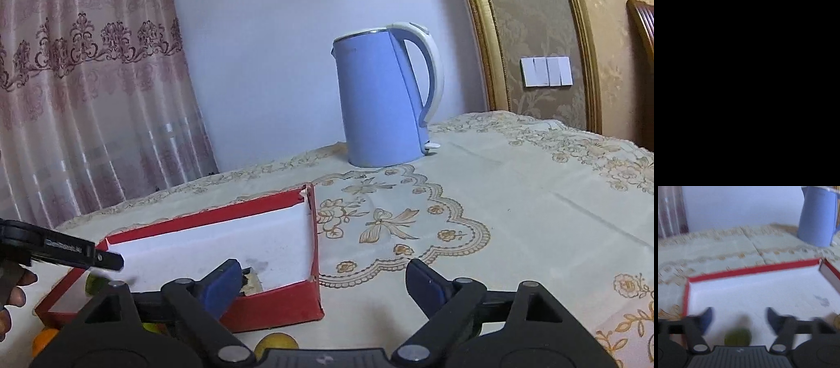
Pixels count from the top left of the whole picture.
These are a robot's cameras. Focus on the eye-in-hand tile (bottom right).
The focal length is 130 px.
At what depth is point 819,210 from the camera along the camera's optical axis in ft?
1.249

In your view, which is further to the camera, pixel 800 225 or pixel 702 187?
pixel 702 187

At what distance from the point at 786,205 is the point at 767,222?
221mm

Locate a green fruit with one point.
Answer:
(738, 337)

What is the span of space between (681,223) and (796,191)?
40.87 inches

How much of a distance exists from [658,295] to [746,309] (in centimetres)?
18.3

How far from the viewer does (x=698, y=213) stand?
103.1cm

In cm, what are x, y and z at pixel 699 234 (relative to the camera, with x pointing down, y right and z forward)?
(-16.7, -19.1, 47.8)

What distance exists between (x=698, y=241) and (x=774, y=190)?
2.556ft

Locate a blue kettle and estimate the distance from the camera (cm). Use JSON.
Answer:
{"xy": [820, 216], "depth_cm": 39.1}

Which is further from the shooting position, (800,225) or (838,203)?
(838,203)

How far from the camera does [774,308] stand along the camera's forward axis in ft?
0.724

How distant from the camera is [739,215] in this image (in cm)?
102.2

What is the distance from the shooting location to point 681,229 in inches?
43.22

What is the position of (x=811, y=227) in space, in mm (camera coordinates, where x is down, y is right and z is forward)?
(-178, 229, 427)

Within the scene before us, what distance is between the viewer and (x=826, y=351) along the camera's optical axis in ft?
0.171

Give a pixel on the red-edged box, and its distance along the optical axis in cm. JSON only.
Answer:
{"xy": [751, 270], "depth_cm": 26.1}

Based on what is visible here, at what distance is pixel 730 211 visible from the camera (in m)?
1.005

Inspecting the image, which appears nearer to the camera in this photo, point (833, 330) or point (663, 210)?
point (833, 330)

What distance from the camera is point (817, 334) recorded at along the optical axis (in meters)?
0.068
